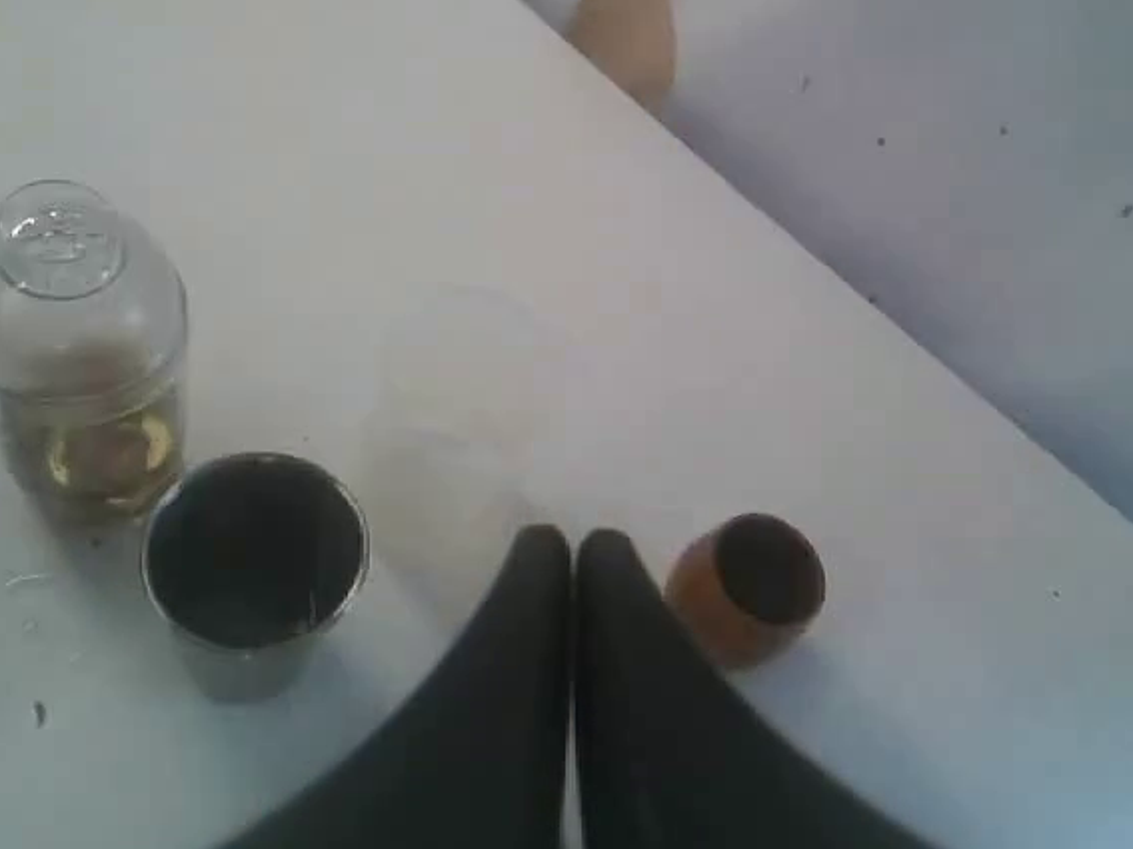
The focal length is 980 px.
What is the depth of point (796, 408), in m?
0.689
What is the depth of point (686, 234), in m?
0.761
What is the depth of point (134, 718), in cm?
47.3
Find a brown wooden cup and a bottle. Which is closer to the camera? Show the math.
Brown wooden cup: at (746, 588), depth ≈ 51.9 cm
Bottle: at (70, 304), depth ≈ 37.1 cm
Comparison: 37.1 < 51.9
Closer to the camera: bottle
